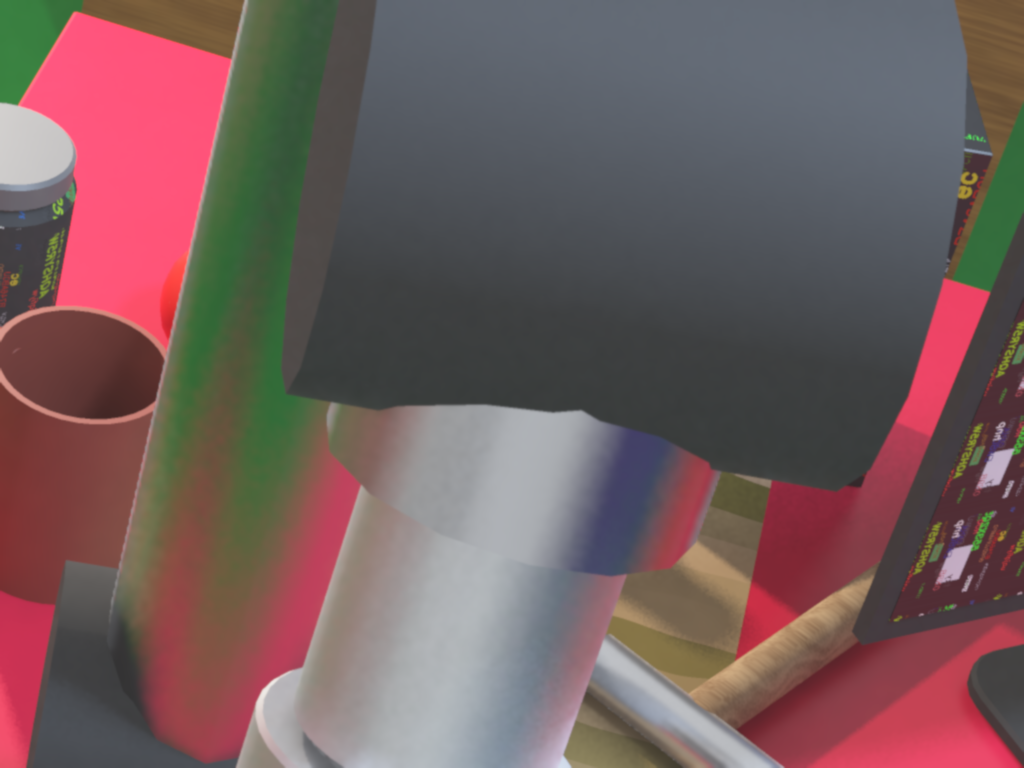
From this vantage point, how far off is point column 284, row 255, in millimetres?
Point column 284, row 255 has a depth from the camera of 994 mm.
How far is point column 462, row 750 from where the picture was taken, in millimetres?
The distance from the camera to point column 462, row 750 is 692 mm.
Can you tell me whether point column 257, row 59 or point column 1014, row 327 is closer to the camera?
Of point column 257, row 59 and point column 1014, row 327, the camera is closer to point column 257, row 59.
what is distance of point column 121, row 236 to the camera
(in millimetres)
Seen from the camera, point column 121, row 236 lies at a depth of 1636 mm.
Guess how far point column 332, row 427 is from the lens. (in millimetres)
From the lens, point column 332, row 427 is about 690 mm away.
Find the depth of point column 58, row 661. (in millimetres)
The camera's distance to point column 58, row 661 comes out to 1151 mm.
What distance separates point column 121, row 236 from point column 332, row 427, in millimetres?
Measured in 3D, the distance from point column 121, row 236 to point column 332, row 427 is 963 mm.
